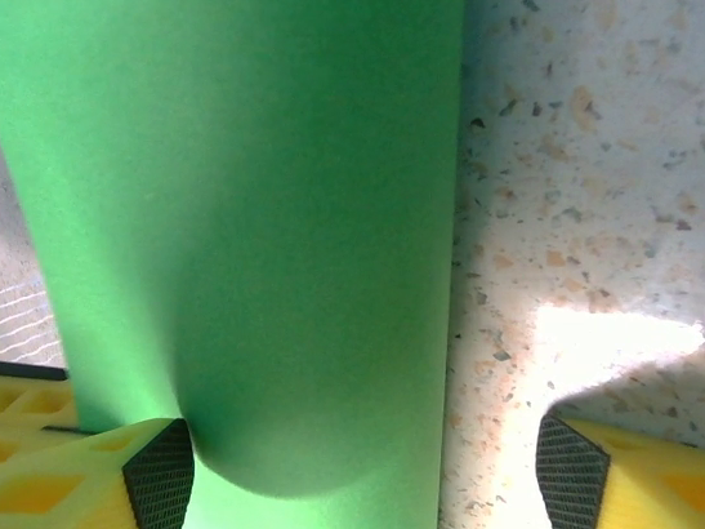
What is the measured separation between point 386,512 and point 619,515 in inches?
2.09

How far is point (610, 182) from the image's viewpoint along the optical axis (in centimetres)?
7.0

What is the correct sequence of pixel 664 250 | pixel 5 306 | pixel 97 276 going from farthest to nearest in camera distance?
pixel 5 306, pixel 97 276, pixel 664 250

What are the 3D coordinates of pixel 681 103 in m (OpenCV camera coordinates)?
(0.041, -0.020, 0.061)

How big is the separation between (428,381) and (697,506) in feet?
0.147

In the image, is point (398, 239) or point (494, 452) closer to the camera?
point (398, 239)

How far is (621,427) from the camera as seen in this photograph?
0.270 feet

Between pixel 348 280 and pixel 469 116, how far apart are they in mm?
33

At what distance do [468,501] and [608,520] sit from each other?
0.051m

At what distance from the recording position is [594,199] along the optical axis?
0.072 metres

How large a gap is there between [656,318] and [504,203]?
2.8 cm

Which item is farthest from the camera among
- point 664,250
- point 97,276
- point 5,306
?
point 5,306

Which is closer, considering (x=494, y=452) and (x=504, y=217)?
(x=504, y=217)

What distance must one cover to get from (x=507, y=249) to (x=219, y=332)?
0.051 meters

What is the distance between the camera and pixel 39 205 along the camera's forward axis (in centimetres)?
9.2

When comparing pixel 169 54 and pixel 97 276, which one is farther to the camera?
pixel 97 276

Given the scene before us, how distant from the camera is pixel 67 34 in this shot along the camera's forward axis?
7.3 cm

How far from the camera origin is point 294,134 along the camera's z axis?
71mm

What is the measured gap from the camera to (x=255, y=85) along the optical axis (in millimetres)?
69

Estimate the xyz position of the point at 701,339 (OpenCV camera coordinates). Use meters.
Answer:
(0.049, 0.011, 0.069)

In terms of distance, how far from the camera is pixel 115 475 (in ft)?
0.227

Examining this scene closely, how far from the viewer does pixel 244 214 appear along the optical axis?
7.8 centimetres

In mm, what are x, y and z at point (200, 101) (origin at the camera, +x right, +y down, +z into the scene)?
(-22, -23, 72)
